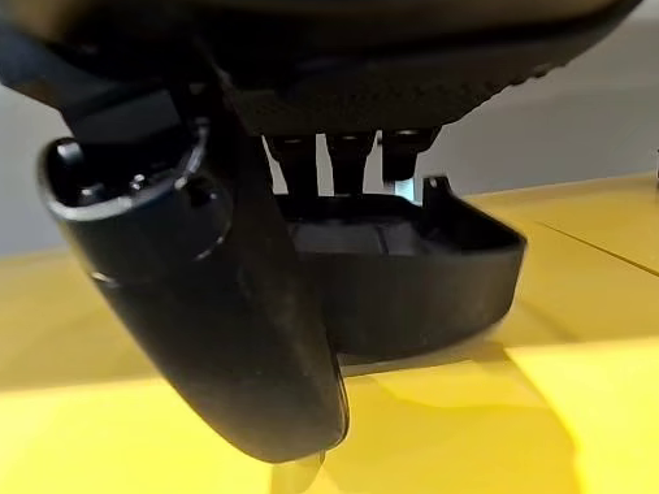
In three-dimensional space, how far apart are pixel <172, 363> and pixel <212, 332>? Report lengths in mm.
9 millimeters.
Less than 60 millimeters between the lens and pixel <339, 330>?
No.
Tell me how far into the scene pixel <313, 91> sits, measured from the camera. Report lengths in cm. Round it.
6 centimeters.
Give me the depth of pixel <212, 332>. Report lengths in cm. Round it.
6 centimeters.
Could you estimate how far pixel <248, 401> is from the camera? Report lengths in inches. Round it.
3 inches.
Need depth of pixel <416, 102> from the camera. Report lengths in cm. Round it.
7 centimeters.
